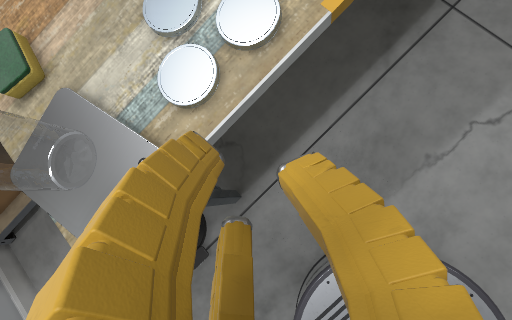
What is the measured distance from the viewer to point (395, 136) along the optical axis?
1.04 m

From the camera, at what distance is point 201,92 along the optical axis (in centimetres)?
38.2

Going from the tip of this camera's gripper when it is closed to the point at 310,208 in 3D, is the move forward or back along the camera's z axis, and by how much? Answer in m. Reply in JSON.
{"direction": "back", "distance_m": 0.035}

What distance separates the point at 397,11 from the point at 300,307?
3.676 ft

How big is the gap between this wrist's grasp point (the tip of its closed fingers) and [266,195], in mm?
1000

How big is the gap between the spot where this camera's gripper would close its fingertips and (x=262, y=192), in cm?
100.3

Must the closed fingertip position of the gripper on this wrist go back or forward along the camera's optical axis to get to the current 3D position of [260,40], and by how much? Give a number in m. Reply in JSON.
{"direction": "forward", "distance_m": 0.236}

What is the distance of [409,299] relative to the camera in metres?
0.06

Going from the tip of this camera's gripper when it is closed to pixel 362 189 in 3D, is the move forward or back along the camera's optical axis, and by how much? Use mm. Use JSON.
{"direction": "back", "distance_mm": 38}

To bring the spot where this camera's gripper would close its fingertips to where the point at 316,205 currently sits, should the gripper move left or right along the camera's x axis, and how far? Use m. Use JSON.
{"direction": "right", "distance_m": 0.026}

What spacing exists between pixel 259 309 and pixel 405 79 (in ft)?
3.38

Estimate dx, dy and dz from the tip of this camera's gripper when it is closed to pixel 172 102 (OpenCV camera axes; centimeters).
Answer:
(-11.0, -9.4, 25.5)

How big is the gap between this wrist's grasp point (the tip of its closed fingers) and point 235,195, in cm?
95.1

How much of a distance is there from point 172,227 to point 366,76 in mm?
1167

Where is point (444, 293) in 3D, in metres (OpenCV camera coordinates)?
(0.040, 0.029, 0.060)

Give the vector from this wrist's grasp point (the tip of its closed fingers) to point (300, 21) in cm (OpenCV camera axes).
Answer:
(6.4, -19.9, 24.0)

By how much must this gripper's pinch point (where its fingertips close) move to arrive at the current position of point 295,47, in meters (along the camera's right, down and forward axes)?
(0.057, -0.163, 0.237)

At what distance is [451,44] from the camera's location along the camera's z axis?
1037 mm

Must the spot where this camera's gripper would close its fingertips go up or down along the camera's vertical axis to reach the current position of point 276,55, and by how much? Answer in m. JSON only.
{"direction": "up", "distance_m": 0.155}

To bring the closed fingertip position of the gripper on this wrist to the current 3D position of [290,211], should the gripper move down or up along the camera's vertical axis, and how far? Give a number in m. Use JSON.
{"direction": "down", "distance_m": 0.185}
